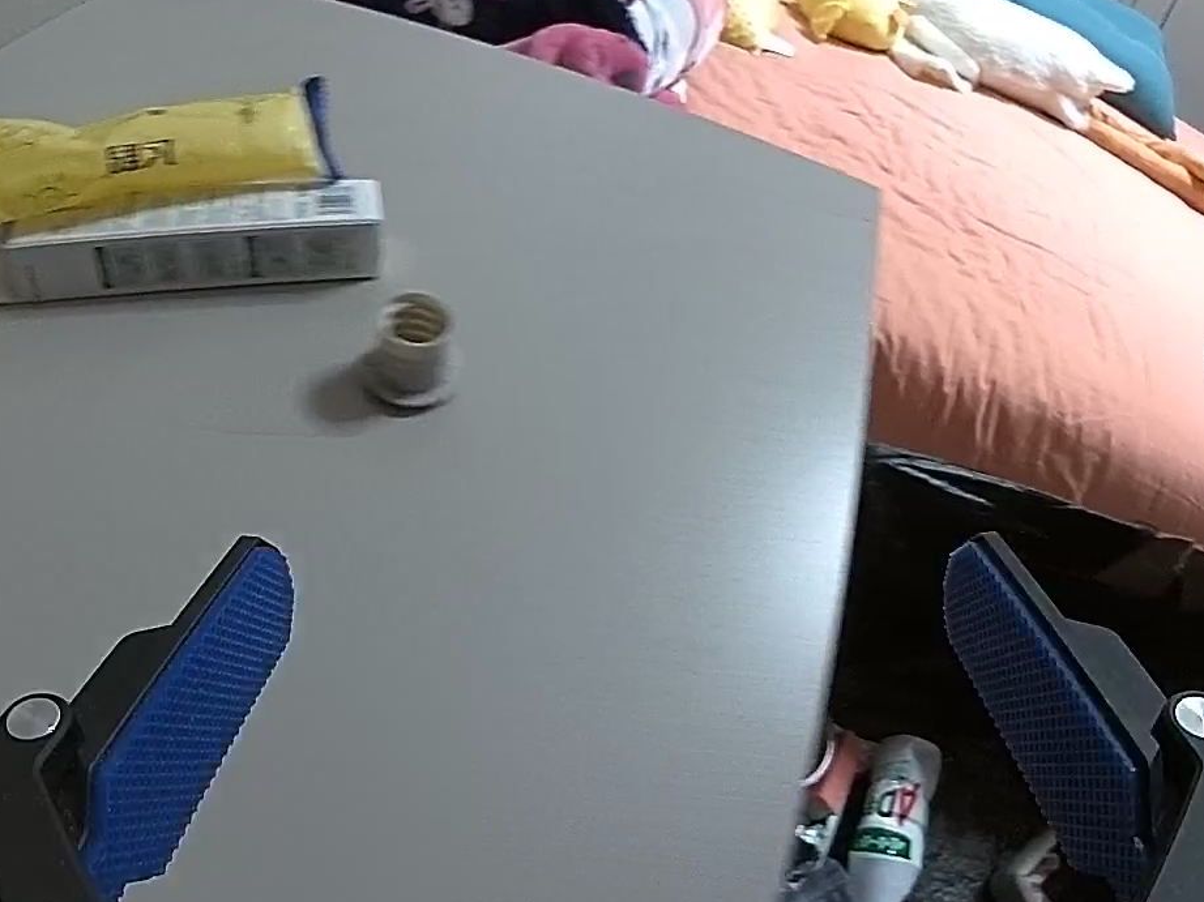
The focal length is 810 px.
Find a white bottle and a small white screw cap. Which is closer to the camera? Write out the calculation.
White bottle: pixel (893, 828), depth ≈ 40.9 cm
Small white screw cap: pixel (410, 358), depth ≈ 23.7 cm
Depths: 23.7 < 40.9
Closer: small white screw cap
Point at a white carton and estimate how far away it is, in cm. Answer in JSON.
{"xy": [188, 260], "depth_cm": 24.9}
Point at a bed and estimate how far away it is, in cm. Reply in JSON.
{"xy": [1076, 319], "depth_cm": 93.4}
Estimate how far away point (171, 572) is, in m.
0.188
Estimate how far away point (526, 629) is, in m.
0.206
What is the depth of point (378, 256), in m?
0.278
